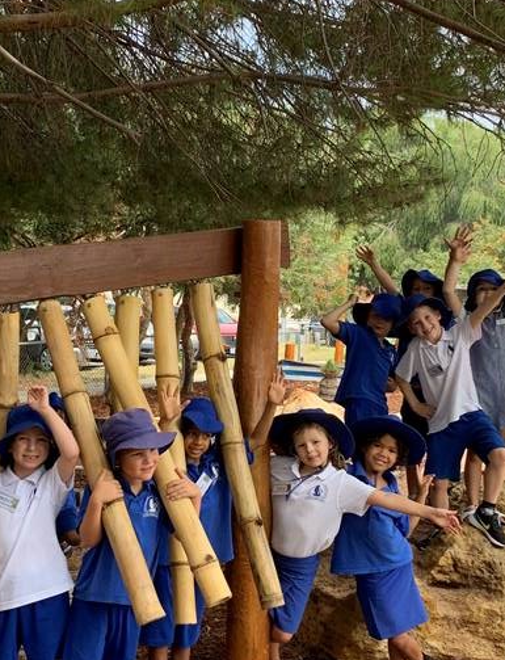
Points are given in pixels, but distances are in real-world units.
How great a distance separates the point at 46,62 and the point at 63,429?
3.39 meters

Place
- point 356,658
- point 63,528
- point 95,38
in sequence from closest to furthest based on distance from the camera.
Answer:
1. point 63,528
2. point 356,658
3. point 95,38

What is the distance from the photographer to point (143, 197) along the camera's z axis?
333 inches

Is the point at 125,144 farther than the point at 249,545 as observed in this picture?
Yes

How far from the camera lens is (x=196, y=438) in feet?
15.6

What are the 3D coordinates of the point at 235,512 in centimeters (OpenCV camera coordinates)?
(-7, 73, 480)

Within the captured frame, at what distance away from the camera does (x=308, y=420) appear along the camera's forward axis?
4.95 metres

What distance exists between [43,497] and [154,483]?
0.43 meters

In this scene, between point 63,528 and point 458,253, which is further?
point 458,253

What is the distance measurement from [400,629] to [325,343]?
33.7 metres

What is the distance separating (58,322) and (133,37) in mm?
2976

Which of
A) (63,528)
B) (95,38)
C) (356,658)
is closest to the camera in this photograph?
(63,528)

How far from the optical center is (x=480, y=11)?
19.0ft

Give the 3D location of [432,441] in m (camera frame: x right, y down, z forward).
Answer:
(0.88, 0.55, 5.88)

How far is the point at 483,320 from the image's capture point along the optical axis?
19.8 ft

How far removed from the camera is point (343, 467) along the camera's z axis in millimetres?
5124

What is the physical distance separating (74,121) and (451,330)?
3.17m

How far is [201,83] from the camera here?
6.62 metres

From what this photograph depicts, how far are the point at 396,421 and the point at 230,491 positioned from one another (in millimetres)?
777

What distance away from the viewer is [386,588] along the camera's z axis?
16.4 feet

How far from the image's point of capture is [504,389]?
6181mm

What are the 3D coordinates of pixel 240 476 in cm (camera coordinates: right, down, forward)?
(-5, 59, 477)
